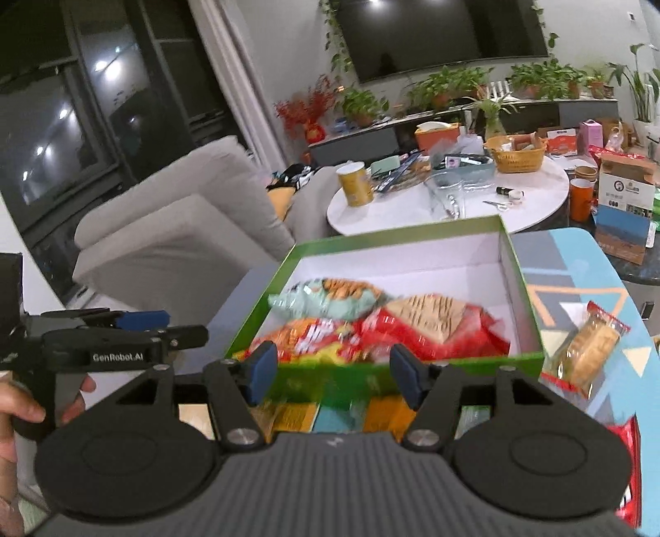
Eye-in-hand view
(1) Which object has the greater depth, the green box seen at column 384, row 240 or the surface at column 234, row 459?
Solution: green box seen at column 384, row 240
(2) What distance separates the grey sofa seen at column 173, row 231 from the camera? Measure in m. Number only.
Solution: 0.479
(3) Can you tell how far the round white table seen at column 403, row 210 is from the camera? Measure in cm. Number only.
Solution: 78.7
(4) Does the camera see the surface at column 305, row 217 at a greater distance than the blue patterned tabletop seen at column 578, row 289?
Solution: Yes
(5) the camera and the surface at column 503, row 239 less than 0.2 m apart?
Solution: No
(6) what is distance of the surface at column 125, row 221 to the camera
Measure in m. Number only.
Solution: 0.573
